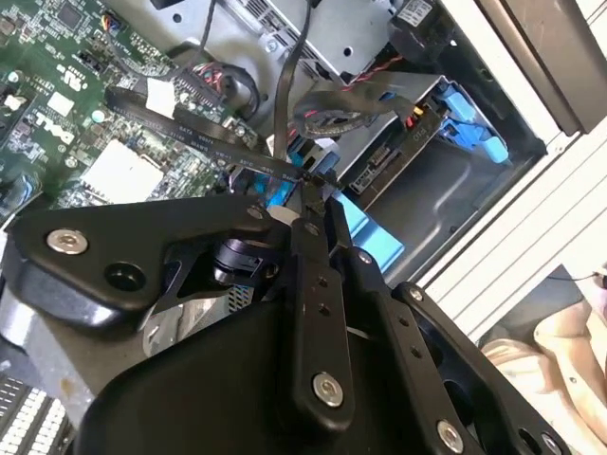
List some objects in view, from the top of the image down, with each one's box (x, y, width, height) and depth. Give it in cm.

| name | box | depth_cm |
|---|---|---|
| green circuit board | [0, 0, 257, 220] | 27.0 |
| beige fabric | [483, 301, 124, 154] | 64.6 |

